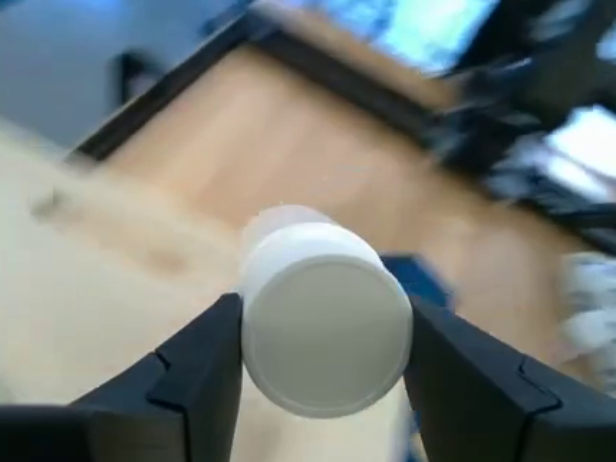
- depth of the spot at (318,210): 21 in
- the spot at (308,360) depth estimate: 4 in
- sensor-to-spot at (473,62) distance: 33 in
